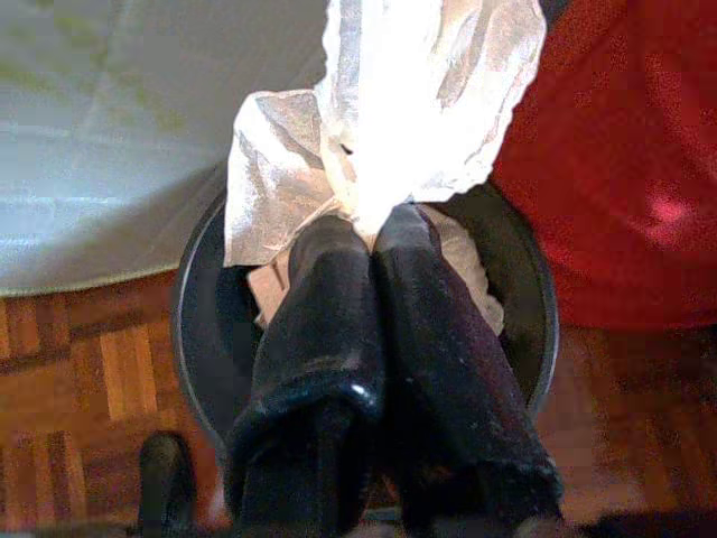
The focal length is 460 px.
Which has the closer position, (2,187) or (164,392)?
(2,187)

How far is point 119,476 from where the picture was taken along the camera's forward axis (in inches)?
25.36

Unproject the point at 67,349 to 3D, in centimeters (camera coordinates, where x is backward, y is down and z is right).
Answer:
(-68.8, 13.0, -44.3)

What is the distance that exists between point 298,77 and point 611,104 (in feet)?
0.615

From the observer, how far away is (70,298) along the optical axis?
69.7 centimetres

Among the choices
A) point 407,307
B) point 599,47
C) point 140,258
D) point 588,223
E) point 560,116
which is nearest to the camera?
point 407,307

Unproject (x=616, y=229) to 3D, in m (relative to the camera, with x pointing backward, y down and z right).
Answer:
(-0.280, -0.022, 0.161)

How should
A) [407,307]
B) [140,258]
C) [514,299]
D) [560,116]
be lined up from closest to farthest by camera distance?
[407,307] → [560,116] → [514,299] → [140,258]

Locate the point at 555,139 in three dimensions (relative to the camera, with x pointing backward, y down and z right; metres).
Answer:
(-0.249, -0.069, 0.109)

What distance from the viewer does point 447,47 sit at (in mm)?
94

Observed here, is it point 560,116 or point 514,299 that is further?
point 514,299

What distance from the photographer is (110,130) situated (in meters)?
0.307

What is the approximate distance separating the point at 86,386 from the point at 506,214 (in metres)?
0.660

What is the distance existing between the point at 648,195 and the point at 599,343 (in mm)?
476

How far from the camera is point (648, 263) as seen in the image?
317 millimetres

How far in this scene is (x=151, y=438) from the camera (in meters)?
0.626

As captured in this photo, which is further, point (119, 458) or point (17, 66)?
point (119, 458)

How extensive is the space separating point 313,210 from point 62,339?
2.452 ft

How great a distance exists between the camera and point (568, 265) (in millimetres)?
355

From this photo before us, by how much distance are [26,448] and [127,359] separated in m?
0.197

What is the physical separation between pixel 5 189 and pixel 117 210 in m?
0.095

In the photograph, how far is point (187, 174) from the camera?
395 millimetres

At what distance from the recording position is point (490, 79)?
10.1 cm
